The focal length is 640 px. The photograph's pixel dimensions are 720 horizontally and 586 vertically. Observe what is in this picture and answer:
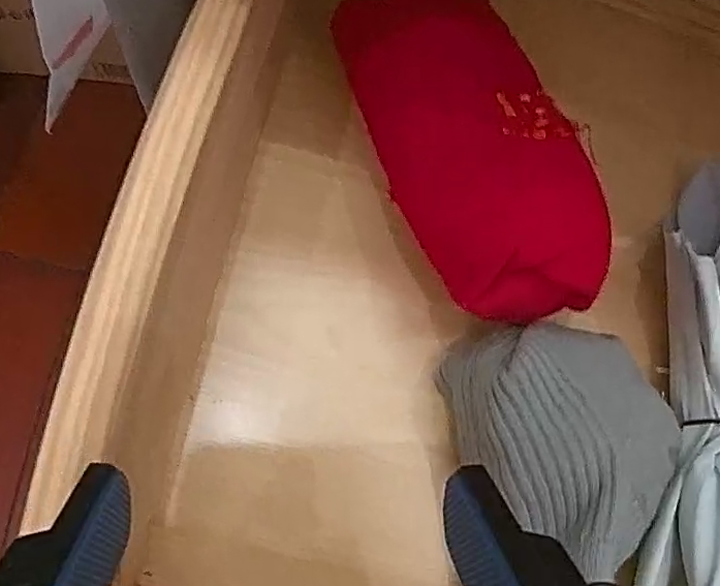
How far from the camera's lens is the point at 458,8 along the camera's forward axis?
0.202 m

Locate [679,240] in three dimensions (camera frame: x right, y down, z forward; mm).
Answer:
(114, -19, 206)

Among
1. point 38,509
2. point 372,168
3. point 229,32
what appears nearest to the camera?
point 38,509

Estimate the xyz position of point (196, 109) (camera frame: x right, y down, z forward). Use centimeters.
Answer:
(-4.0, -4.6, 15.1)

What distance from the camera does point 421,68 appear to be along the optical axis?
0.632ft

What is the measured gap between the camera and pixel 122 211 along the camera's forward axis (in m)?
0.142

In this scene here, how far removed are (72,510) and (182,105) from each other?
10.2 cm

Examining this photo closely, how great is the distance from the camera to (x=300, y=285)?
21.5 centimetres

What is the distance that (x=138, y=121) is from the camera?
0.592 metres

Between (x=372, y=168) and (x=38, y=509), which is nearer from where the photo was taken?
(x=38, y=509)

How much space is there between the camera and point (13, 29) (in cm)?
50.4

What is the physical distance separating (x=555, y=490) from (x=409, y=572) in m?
0.059

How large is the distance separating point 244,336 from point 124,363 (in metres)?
0.075

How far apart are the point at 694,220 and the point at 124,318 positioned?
19.9cm

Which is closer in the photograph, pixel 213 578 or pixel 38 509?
pixel 38 509

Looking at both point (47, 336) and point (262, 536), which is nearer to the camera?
point (262, 536)

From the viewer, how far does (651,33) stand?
10.45 inches

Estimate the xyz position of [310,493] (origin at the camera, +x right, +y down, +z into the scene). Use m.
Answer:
(-0.015, 0.064, 0.197)

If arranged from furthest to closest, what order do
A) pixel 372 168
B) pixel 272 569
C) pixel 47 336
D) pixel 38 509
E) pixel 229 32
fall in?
pixel 47 336, pixel 372 168, pixel 272 569, pixel 229 32, pixel 38 509

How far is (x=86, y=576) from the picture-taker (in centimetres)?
8.1

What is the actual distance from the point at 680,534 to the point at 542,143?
0.128 metres

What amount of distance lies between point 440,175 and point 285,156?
70 mm

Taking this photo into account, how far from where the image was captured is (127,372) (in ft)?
0.442
